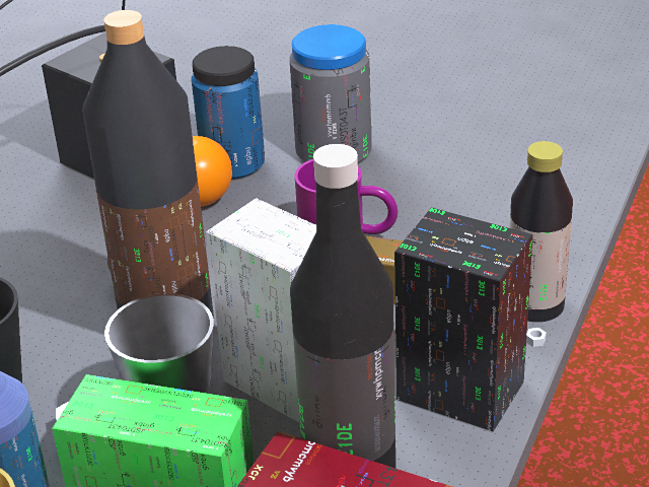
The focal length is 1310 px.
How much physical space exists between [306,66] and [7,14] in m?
0.596

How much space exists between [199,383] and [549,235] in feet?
1.091

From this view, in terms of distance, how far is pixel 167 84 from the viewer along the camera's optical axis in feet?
3.540

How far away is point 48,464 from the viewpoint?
1.089 meters

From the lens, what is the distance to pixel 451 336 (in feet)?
3.469

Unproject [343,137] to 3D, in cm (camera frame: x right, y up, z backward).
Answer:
(2.0, 11.4, -140.7)

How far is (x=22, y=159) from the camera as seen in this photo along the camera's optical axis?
1.478 metres

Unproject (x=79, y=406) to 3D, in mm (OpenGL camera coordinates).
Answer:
(-192, -128, -1031)

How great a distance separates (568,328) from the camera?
3.935 feet

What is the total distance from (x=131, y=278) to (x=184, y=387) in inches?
5.30

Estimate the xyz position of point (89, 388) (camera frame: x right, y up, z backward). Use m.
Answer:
(-0.187, -0.115, -1.047)

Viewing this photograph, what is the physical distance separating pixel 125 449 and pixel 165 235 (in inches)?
8.18

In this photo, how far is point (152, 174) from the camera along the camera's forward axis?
109.2 cm

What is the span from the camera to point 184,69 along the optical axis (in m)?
1.636

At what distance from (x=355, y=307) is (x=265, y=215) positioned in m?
0.181

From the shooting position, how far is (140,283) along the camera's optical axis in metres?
1.159

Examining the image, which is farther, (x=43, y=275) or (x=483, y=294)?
(x=43, y=275)

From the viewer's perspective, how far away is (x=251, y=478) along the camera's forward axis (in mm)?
980

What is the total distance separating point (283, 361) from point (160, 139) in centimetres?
20.9
